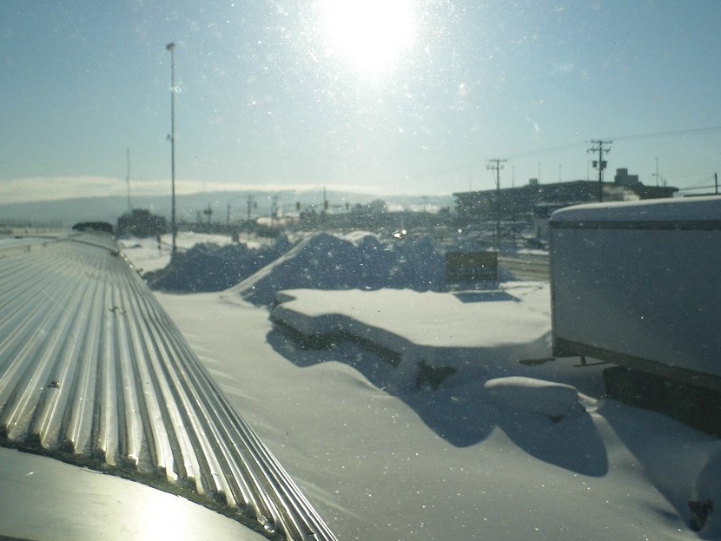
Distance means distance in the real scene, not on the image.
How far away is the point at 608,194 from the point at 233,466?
8819 millimetres

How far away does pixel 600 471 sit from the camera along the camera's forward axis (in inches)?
240

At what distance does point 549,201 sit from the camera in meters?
12.1

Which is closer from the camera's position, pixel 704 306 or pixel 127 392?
pixel 127 392

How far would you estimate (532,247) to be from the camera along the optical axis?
98.8 feet

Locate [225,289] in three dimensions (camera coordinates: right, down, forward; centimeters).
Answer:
(-595, 82, 2748)

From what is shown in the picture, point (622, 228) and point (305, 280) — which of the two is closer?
point (622, 228)

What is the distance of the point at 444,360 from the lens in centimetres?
966

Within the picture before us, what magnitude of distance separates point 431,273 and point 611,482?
20295 mm

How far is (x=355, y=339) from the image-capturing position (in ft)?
41.3

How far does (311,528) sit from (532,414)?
18.7 feet

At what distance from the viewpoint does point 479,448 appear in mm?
6959

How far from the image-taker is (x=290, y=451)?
704 centimetres

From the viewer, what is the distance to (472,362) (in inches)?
381

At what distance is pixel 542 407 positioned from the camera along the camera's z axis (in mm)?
7451

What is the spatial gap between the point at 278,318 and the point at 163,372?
461 inches

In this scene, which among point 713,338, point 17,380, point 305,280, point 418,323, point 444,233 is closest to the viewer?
point 17,380

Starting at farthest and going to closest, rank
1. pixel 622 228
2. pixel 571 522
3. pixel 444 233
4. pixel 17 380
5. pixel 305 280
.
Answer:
pixel 444 233, pixel 305 280, pixel 622 228, pixel 571 522, pixel 17 380

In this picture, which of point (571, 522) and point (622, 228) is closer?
point (571, 522)

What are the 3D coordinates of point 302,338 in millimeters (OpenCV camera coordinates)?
(-1253, 1486, 13610)

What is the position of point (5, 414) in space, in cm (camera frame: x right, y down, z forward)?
(-125, 50, 227)

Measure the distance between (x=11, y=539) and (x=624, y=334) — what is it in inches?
338

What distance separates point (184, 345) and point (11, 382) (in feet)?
11.7
